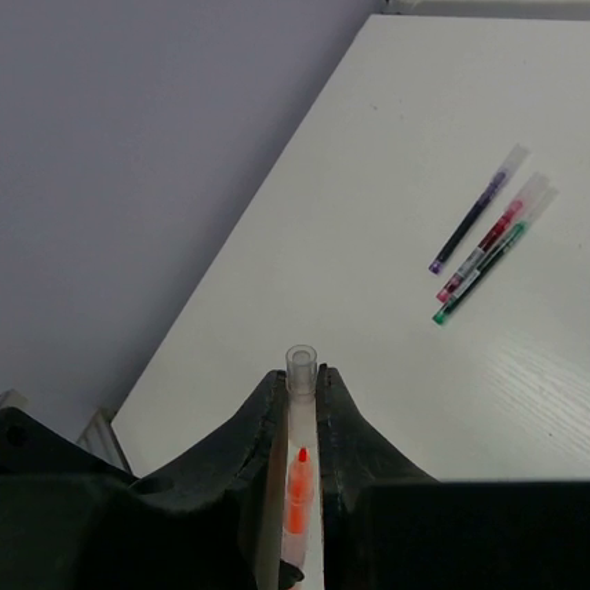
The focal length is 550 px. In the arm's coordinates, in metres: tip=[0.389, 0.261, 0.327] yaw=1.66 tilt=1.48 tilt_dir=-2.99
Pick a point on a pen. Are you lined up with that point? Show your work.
Pen: at (516, 157)
Spot straight below the gripper: (304, 380)
Offset right in the image ~ 0.018 m
Offset up in the image ~ 0.327 m
Image right, in the arm's axes = (cos(yaw), sin(yaw)) = (cos(1.66), sin(1.66)) = (-0.089, 0.996)
Image up, in the arm's axes = (-sin(yaw), cos(yaw)) = (-0.996, -0.089)
Move = offset right * image right + offset up * image up = 0.018 * (-0.089, 0.996) + 0.327 * (-0.996, -0.089) = (-0.327, -0.011) m
Target = tip + move = (0.389, 0.261) + (-0.327, -0.011) = (0.062, 0.250) m
Distance to move = sqrt((-0.327)**2 + (-0.011)**2) = 0.327 m
Lined up (within 0.02 m)? 0.327 >= 0.02, so no
